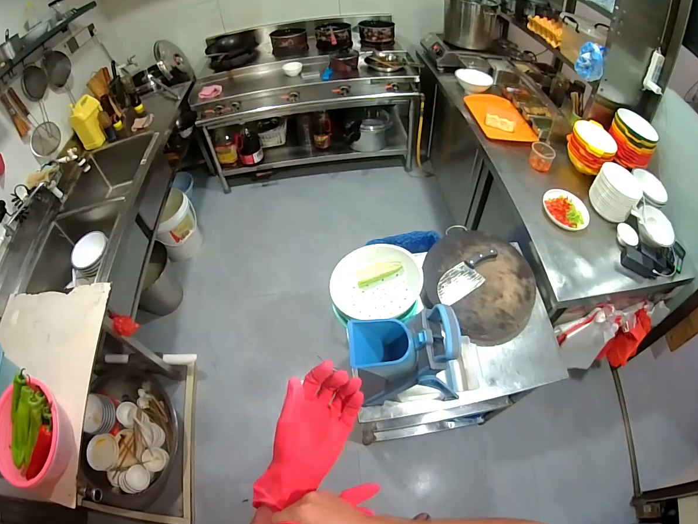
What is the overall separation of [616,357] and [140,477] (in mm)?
2081

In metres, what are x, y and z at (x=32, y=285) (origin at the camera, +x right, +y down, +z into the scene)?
(-1.356, 0.071, 1.106)

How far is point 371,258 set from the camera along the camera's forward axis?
932 mm

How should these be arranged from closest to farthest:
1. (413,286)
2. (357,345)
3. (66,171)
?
(357,345) → (413,286) → (66,171)

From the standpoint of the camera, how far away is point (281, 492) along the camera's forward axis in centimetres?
38.2

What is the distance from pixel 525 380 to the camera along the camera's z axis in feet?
2.86

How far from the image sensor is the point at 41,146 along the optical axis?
1331mm

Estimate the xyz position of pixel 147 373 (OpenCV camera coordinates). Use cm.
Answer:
(-95.3, 51.9, 146.2)

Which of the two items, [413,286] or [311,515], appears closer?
[311,515]

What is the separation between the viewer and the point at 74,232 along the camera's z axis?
133.2cm

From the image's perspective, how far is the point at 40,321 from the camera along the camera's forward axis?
953 millimetres

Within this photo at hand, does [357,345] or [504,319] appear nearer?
[357,345]

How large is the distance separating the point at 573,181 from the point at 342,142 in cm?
148.3

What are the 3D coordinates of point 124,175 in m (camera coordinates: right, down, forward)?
(-1.760, -0.722, 2.408)

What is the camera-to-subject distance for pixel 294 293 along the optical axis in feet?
6.01

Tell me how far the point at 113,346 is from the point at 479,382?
1988mm

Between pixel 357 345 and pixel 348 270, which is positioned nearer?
pixel 357 345

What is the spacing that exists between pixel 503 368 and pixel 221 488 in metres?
1.27

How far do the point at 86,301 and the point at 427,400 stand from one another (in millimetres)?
1083

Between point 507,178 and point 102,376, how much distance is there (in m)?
2.10

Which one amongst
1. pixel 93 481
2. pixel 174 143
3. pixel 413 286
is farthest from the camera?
pixel 174 143

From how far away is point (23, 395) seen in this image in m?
0.63

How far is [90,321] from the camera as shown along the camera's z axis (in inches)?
35.69
